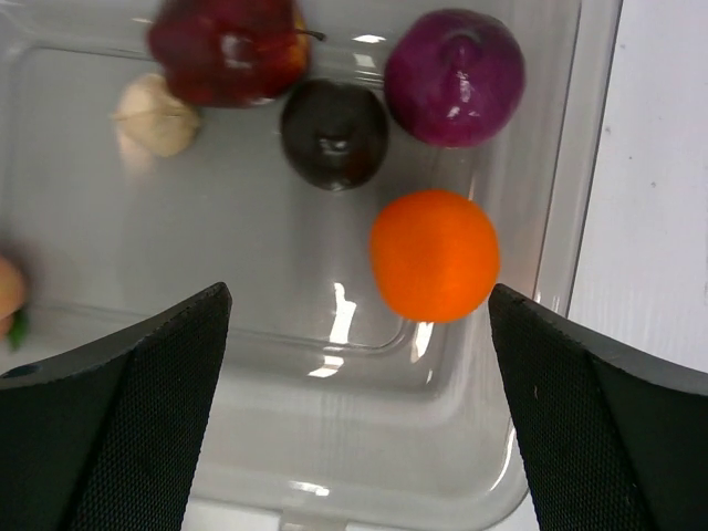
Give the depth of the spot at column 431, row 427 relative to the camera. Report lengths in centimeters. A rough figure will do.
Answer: 30 centimeters.
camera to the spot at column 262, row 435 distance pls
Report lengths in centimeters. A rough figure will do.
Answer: 31 centimeters.
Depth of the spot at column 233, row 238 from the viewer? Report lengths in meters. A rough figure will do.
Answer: 0.30 meters.
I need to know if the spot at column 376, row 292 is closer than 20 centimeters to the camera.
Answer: No.
